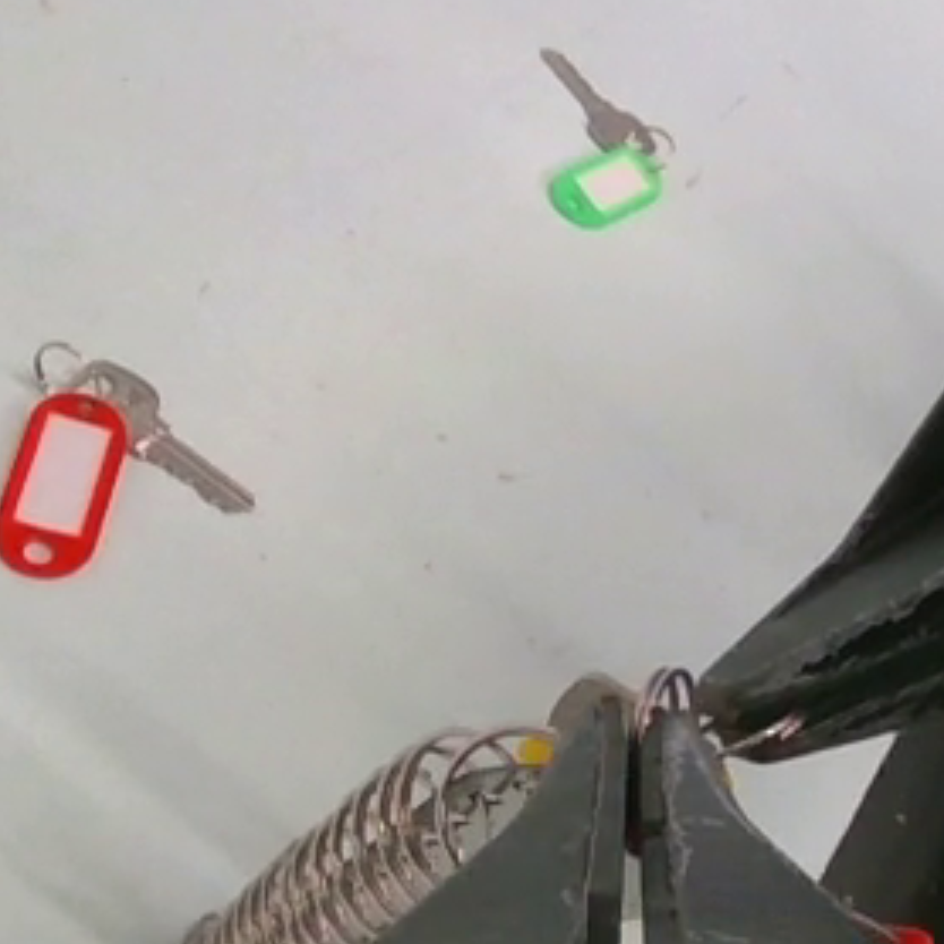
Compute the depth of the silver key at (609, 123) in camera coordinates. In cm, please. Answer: 46.9cm or so.
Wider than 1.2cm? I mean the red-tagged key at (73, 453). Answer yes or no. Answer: Yes.
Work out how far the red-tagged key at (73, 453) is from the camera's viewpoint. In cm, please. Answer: I'd estimate 30.8cm.
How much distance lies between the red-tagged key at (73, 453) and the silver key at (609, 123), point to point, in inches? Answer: roughly 9.4in
